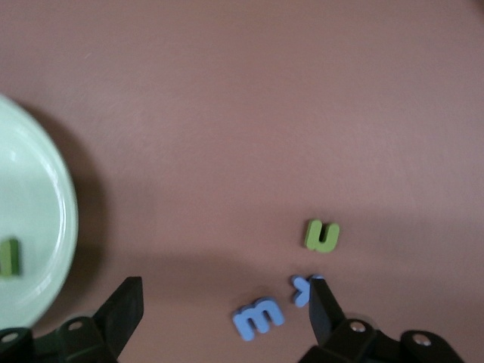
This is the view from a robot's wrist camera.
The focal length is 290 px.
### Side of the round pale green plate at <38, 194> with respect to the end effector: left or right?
Left, judging by the image.

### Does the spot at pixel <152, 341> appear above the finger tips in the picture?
No.

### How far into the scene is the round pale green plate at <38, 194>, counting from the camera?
I'd say 23.1 centimetres.

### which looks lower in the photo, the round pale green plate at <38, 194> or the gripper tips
The gripper tips are lower in the photo.

